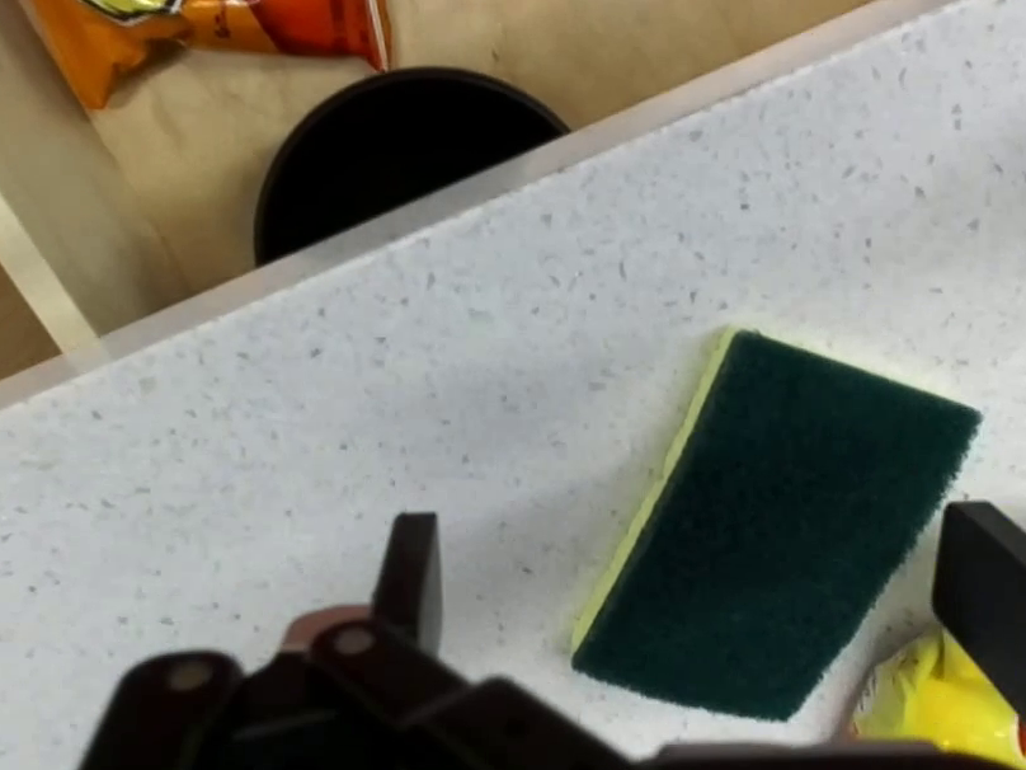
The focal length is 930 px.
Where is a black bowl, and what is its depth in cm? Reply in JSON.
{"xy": [419, 127], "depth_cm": 30.8}
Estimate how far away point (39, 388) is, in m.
0.234
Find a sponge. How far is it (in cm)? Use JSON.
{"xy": [814, 460], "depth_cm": 24.0}
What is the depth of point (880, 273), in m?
0.229
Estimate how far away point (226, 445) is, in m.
0.239
